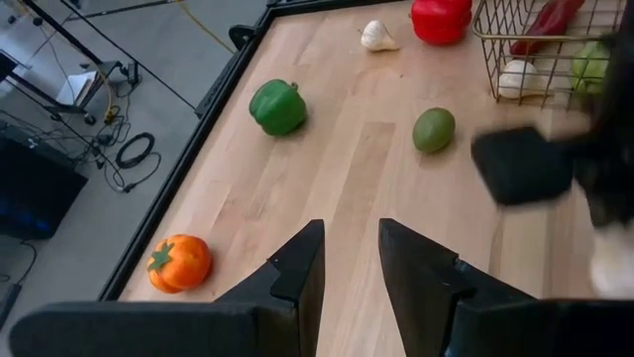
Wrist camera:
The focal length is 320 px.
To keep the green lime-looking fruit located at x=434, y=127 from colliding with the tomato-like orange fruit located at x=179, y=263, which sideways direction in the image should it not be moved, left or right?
Left.
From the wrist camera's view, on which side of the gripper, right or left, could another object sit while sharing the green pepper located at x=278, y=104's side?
Left.
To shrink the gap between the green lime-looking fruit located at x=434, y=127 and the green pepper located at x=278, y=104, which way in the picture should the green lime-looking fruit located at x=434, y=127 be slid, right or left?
Left.
